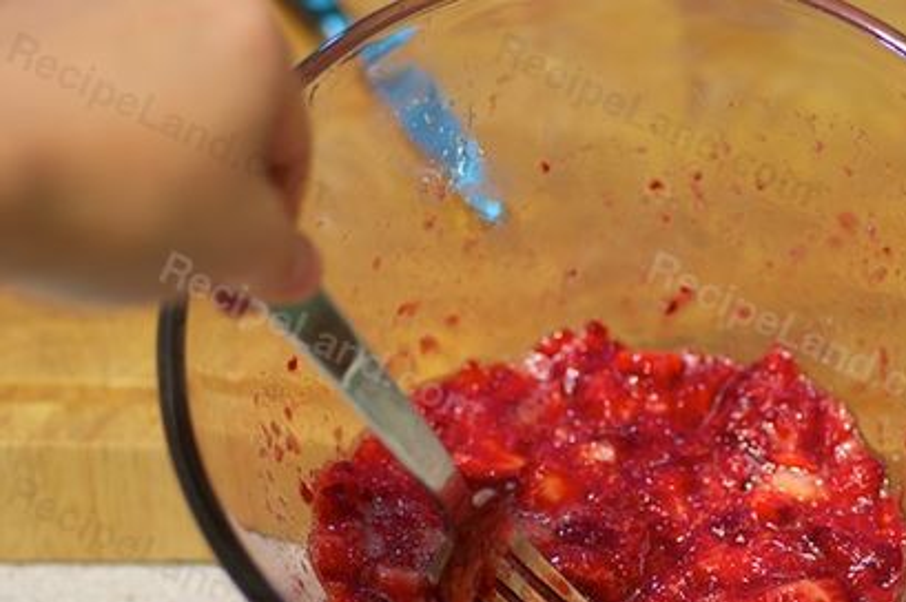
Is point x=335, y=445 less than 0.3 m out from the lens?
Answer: no
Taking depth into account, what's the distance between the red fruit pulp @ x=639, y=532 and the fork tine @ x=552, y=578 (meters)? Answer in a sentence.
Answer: The straight-line distance between the red fruit pulp @ x=639, y=532 and the fork tine @ x=552, y=578 is 0.031 m.
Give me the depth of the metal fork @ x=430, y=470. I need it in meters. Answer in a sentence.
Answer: The picture puts the metal fork @ x=430, y=470 at a depth of 0.581 m.
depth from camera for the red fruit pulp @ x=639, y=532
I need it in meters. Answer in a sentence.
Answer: From where the picture was taken, the red fruit pulp @ x=639, y=532 is about 0.620 m away.
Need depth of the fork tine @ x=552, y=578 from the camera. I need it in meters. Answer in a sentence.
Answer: The camera's distance to the fork tine @ x=552, y=578 comes out to 0.602 m.
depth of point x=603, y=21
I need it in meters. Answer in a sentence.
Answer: Relative to the camera, point x=603, y=21 sits at a depth of 0.662 m.
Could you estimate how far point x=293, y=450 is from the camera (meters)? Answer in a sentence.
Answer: The estimated depth of point x=293, y=450 from the camera is 0.612 m.
